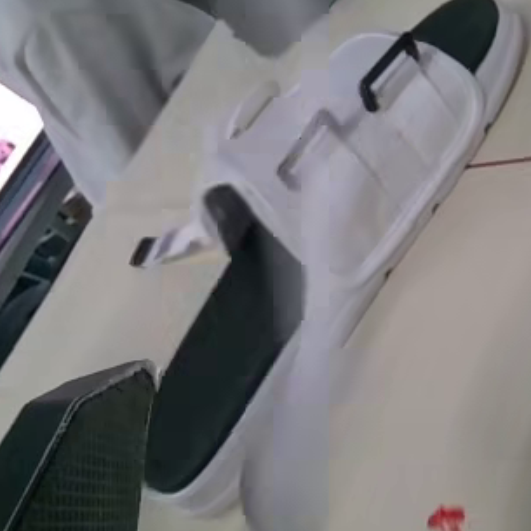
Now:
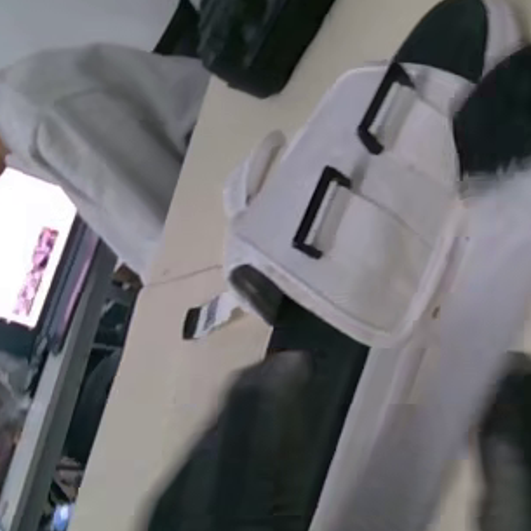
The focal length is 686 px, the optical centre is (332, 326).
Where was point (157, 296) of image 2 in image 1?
[111, 222]
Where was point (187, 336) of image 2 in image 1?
[135, 263]
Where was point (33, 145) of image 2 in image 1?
[20, 50]
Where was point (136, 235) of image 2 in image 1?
[101, 163]
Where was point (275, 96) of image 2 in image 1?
[275, 56]
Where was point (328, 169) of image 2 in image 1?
[323, 112]
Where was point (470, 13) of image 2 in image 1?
[483, 12]
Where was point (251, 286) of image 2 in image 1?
[221, 211]
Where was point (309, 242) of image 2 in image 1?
[292, 173]
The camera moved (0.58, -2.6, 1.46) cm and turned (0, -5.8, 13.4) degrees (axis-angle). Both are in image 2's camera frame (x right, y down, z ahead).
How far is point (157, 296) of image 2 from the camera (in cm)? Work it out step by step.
Match in image 1: (111, 222)
Lens distortion: small
Without the rotation = (111, 222) rotated by (0, 5.8, -13.4) degrees = (168, 270)
Disparity in y = 270 - 296 = -26 px
Pixels from centre = 270 - 326 = -56 px
Depth = (focal length * move down - pixels from centre * move ahead) / disparity = (686 * (-2.6) - (-56) * 1.46) / (-26) = (-1783.6 - (-81.76)) / (-26) = -1701.84 / (-26) = 65.5 cm
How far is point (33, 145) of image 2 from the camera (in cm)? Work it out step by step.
Match in image 1: (20, 50)
Lens distortion: too large to triangulate
Depth by eye ≈ 87.3 cm
